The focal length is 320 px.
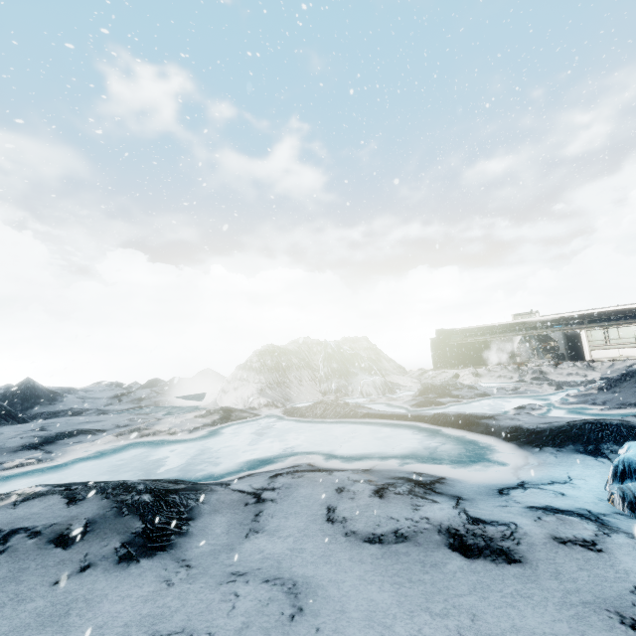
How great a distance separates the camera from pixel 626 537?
4332 mm

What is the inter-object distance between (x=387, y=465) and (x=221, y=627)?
6.38 meters

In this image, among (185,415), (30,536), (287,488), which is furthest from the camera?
(185,415)

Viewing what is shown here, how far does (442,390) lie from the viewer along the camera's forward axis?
69.4ft

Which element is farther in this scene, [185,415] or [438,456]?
[185,415]

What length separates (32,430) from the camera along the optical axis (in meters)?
18.5

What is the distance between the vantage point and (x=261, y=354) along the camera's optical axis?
28656mm

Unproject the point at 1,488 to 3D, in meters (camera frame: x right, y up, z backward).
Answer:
(-10.88, -5.86, -10.93)

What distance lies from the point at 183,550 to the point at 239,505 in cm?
176

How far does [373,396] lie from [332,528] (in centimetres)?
1986

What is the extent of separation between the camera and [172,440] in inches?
604

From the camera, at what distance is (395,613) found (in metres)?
3.64

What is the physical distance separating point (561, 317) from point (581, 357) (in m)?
4.84

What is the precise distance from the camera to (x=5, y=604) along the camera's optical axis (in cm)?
407

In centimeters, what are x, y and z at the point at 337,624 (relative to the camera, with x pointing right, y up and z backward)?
(22, -342, -355)

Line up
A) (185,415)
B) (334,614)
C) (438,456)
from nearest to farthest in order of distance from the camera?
(334,614), (438,456), (185,415)

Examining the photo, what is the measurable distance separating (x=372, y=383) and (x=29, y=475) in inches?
818

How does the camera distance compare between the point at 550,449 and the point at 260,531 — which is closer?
the point at 260,531

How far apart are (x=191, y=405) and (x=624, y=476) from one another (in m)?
30.2

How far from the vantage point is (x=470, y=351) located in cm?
3462

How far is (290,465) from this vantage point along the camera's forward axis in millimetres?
9758

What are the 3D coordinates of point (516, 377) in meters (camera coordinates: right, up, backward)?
(16.99, -5.07, -27.25)

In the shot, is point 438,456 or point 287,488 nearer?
point 287,488
